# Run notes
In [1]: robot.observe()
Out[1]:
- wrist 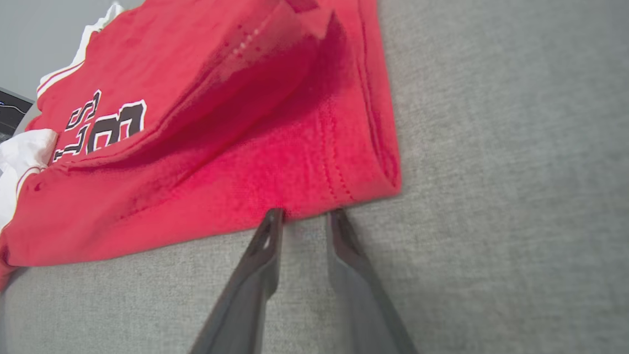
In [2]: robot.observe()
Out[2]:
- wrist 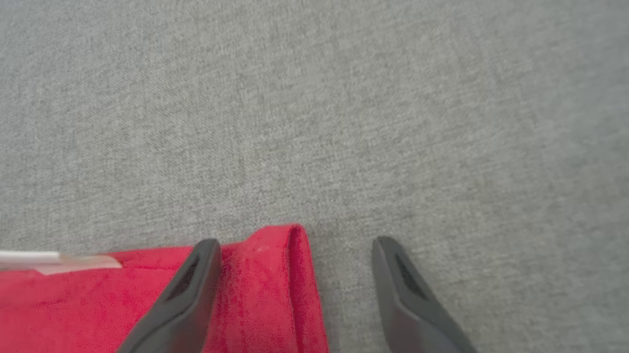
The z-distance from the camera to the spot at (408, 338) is 7.6cm.
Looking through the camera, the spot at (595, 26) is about 9.9cm away.
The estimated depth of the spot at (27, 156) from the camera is 14.7cm.
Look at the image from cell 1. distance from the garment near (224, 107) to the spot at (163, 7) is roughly 14.9cm
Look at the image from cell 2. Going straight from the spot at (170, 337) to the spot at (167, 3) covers 13.0cm.
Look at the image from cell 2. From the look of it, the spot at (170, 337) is 7.0cm from the camera.
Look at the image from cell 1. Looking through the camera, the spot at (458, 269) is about 7.9cm away.
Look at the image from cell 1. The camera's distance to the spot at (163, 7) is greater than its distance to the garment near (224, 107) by 8.4cm.
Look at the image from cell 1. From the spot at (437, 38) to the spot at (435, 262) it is 7.6cm.
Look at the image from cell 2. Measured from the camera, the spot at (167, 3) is 14.7cm away.
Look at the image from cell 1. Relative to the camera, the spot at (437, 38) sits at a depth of 9.7cm.
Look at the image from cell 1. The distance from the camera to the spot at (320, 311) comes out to 9.3cm.
